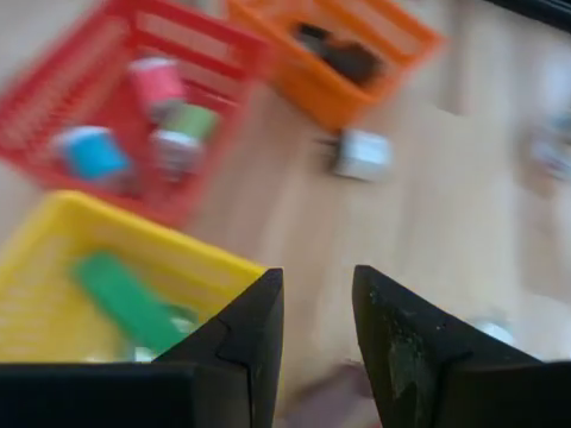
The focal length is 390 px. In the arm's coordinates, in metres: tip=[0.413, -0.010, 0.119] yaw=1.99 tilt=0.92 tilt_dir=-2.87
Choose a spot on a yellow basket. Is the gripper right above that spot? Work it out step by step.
Yellow basket: at (26, 319)
Going straight down, the gripper lands at: (263, 369)
Offset right in the image ~ -0.118 m
Offset up in the image ~ 0.014 m
Image right, in the arm's axes = (cos(yaw), sin(yaw)) = (cos(1.99), sin(1.99)) = (-0.407, 0.913)
Image up, in the arm's axes = (-sin(yaw), cos(yaw)) = (-0.913, -0.407)
Move = offset right * image right + offset up * image up = -0.118 * (-0.407, 0.913) + 0.014 * (-0.913, -0.407) = (0.035, -0.113) m
Goal = tip + move = (0.413, -0.010) + (0.035, -0.113) = (0.448, -0.123) m
Distance to move = sqrt(0.035**2 + (-0.113)**2) = 0.118 m
Lined up (within 0.02 m)? 0.118 >= 0.02, so no
